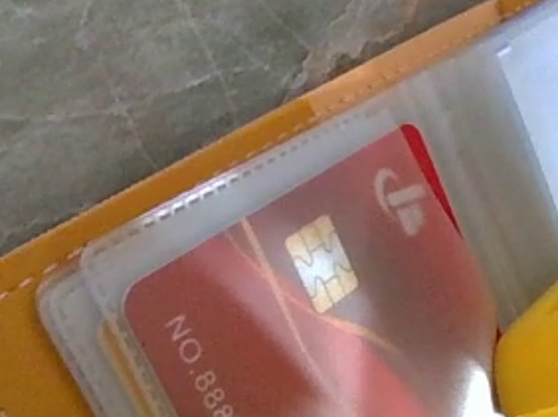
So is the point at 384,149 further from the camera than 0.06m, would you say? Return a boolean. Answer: True
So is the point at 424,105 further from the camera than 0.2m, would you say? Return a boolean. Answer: False
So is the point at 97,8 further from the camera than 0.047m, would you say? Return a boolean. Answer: True
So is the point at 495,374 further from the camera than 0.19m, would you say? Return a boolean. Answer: False
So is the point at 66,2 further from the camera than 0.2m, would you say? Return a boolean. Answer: False
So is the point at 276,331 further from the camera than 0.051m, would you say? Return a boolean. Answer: True
